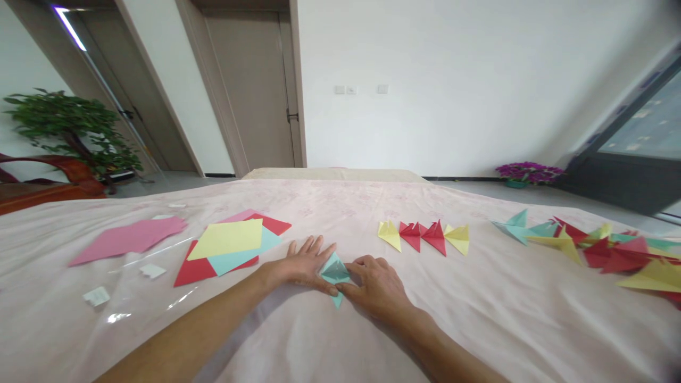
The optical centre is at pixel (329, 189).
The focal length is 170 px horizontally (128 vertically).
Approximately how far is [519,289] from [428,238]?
18.3cm

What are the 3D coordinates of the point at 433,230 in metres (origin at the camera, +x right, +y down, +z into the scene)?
(0.278, 0.146, 0.444)

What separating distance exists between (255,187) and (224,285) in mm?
534

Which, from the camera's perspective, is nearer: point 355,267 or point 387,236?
point 355,267

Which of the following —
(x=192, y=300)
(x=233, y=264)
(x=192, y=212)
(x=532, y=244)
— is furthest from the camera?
(x=192, y=212)

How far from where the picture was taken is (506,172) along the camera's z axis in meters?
1.975

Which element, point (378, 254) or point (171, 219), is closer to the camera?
point (378, 254)

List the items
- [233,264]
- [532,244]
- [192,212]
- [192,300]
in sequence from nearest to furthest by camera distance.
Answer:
1. [192,300]
2. [233,264]
3. [532,244]
4. [192,212]

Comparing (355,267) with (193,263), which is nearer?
(355,267)

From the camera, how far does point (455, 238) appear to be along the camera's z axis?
0.447 m

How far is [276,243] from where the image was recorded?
419mm

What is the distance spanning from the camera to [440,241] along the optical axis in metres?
0.438

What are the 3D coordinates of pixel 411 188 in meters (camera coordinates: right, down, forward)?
(0.389, -0.004, 0.788)

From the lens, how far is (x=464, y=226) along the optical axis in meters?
0.436

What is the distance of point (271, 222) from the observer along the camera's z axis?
1.685ft

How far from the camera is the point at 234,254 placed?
1.277 feet

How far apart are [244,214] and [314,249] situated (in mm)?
307

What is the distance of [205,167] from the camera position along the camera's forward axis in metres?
2.040

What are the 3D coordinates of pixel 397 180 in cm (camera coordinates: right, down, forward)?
(36.3, -6.3, 88.4)

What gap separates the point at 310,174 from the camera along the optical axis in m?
0.944

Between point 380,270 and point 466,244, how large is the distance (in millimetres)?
291

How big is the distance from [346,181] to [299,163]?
156.3cm

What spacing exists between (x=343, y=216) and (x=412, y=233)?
0.207 meters
